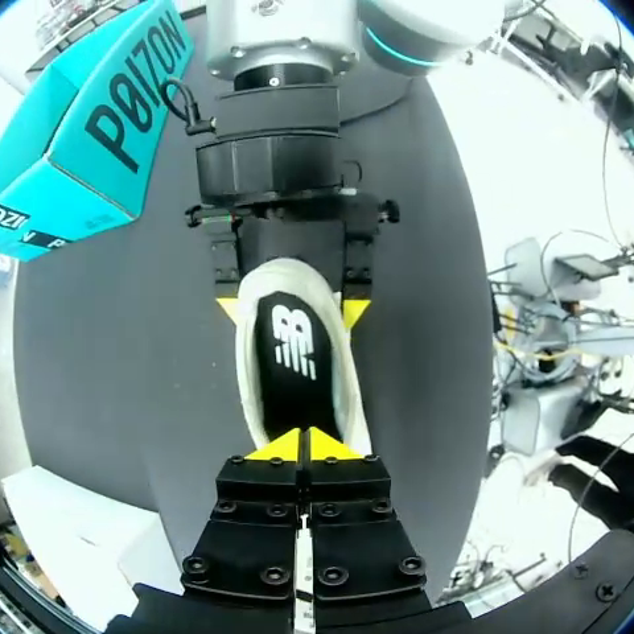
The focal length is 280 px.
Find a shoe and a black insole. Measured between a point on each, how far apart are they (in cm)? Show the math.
Shoe: at (296, 370), depth ≈ 21.6 cm
Black insole: at (293, 342), depth ≈ 21.5 cm
Offset in the image plane ≈ 2.2 cm
Depth offset = 21.6 - 21.5 = 0.1 cm
Distance = √(offset in the image plane² + depth offset²) = √(2.2² + 0.1²) = 2.2 cm
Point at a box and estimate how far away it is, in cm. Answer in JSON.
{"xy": [90, 190], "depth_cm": 17.9}
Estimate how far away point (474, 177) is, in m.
1.014
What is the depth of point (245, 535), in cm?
6.0
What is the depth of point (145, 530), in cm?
21.6
